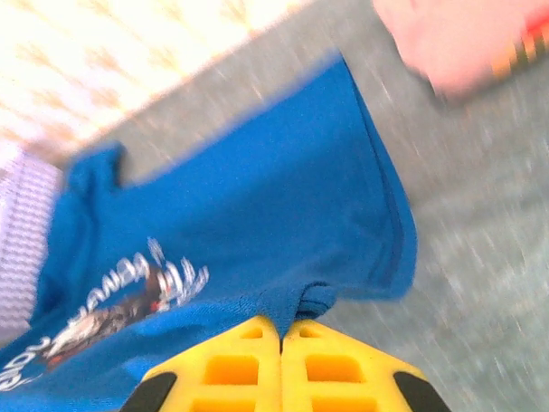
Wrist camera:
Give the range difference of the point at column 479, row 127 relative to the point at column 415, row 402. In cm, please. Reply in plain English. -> Seen from the camera, the point at column 479, row 127 lies further off than the point at column 415, row 402 by about 26.3 cm.
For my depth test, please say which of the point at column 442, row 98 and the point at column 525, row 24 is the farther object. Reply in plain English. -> Of the point at column 442, row 98 and the point at column 525, row 24, the camera is farther from the point at column 442, row 98.
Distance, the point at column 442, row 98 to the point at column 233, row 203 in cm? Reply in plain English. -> Going straight from the point at column 442, row 98 to the point at column 233, row 203 covers 26.0 cm.
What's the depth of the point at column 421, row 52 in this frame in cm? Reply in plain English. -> The point at column 421, row 52 is at a depth of 32.9 cm.
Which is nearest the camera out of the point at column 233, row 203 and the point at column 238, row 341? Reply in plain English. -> Comparing the point at column 233, row 203 with the point at column 238, row 341, the nearer to the camera is the point at column 238, row 341.
